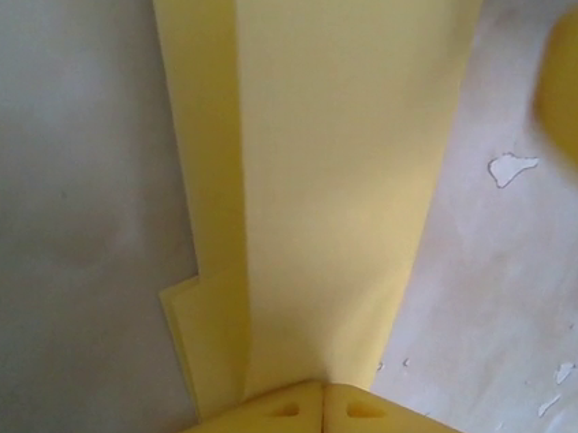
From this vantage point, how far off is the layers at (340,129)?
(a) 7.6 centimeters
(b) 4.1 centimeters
a
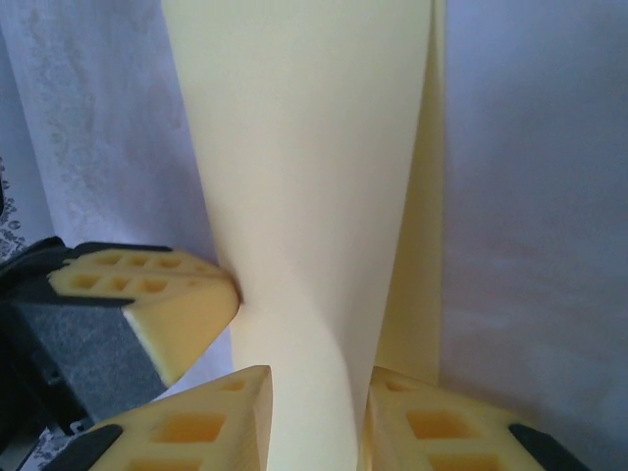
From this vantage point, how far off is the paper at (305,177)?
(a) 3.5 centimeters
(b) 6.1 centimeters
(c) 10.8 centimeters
c
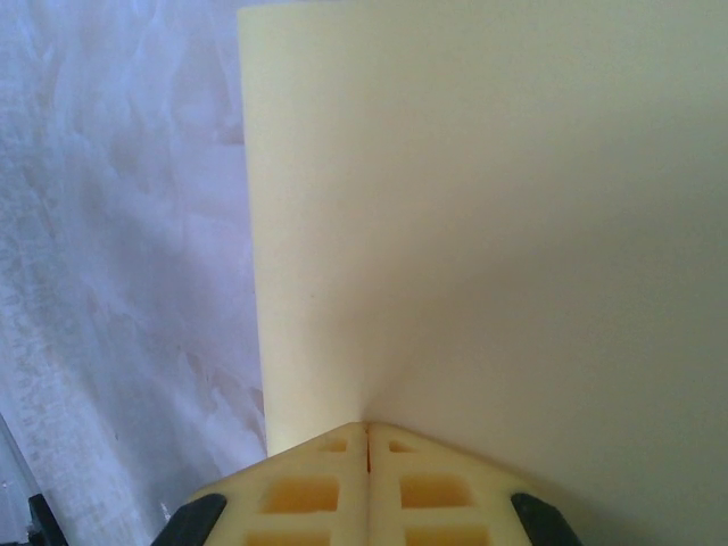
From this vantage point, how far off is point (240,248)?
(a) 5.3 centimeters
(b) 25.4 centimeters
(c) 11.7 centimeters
c
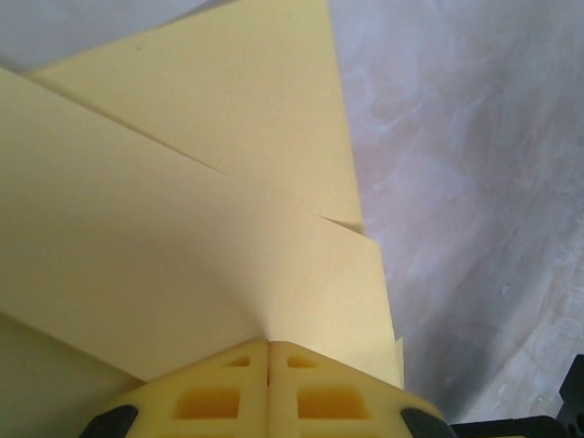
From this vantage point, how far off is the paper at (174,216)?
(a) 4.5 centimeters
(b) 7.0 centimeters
b
